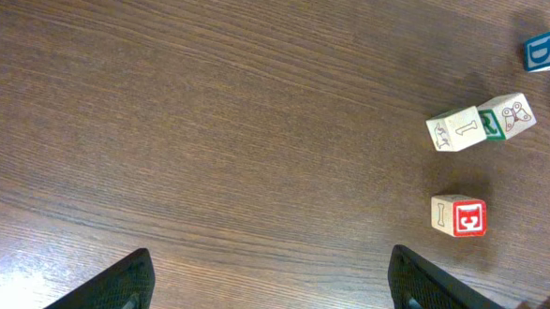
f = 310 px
- distance camera to the point at (x=252, y=94) (millimeters): 270
- the point at (x=136, y=216) distance from viewpoint (millimeters): 265
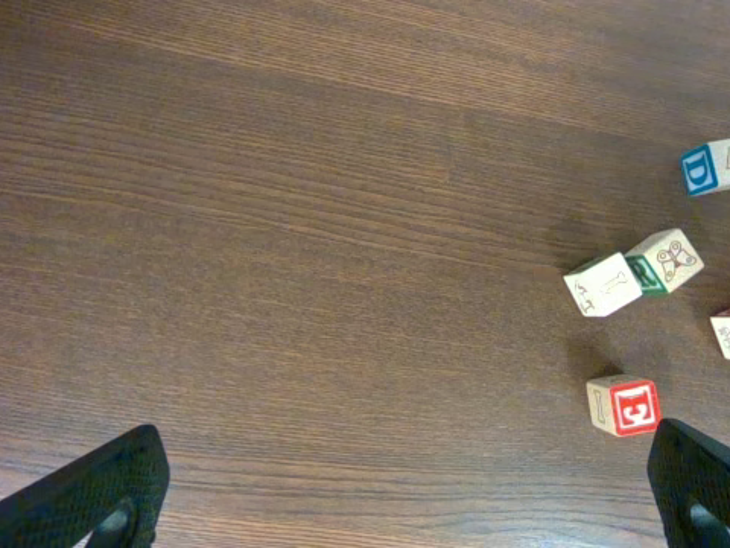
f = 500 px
- distance camera to the point at (x=672, y=38) (millimeters): 335
- the point at (x=505, y=102) distance from viewpoint (millimeters): 330
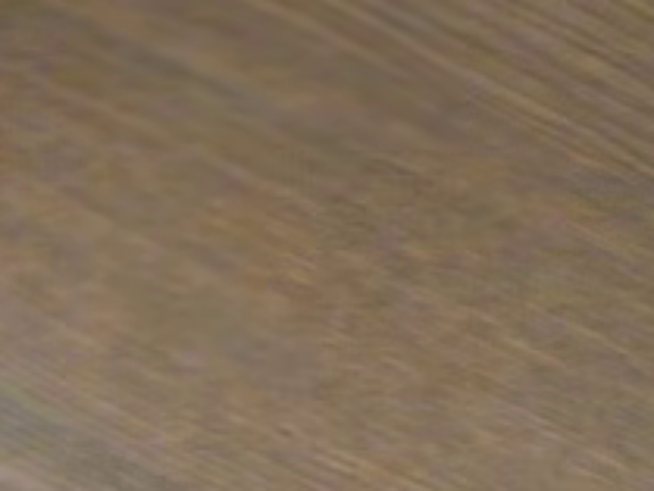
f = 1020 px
- distance camera to the point at (x=508, y=73) (millimeters): 289
- the point at (x=439, y=408) distance from viewpoint (millimeters): 282
